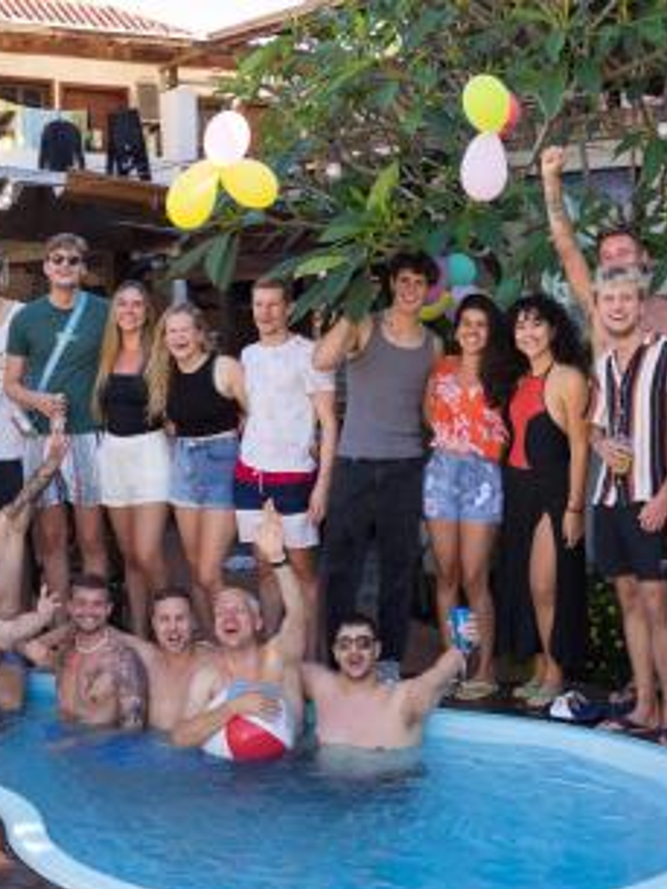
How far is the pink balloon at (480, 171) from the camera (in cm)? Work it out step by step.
Opposite edges: (485, 132), (485, 202)
Actual span ≈ 28.0 cm
Span in pixels = 202 - 132 = 70 px
Focal length ≈ 1590 px
Distance = focal length · actual span / span in pixels = 1590 · 28.0 / 70 = 636.0 cm
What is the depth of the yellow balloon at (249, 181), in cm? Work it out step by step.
Opposite edges: (220, 183), (279, 183)
Actual span ≈ 23.8 cm
Span in pixels = 279 - 220 = 59 px
Distance = focal length · actual span / span in pixels = 1590 · 23.8 / 59 = 641.4 cm
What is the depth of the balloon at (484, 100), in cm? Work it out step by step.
Opposite edges: (487, 74), (487, 133)
Actual span ≈ 22.9 cm
Span in pixels = 133 - 74 = 59 px
Distance = focal length · actual span / span in pixels = 1590 · 22.9 / 59 = 617.1 cm
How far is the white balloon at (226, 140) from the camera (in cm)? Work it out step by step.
Opposite edges: (226, 109), (226, 164)
Actual span ≈ 22.2 cm
Span in pixels = 164 - 109 = 55 px
Distance = focal length · actual span / span in pixels = 1590 · 22.2 / 55 = 641.8 cm
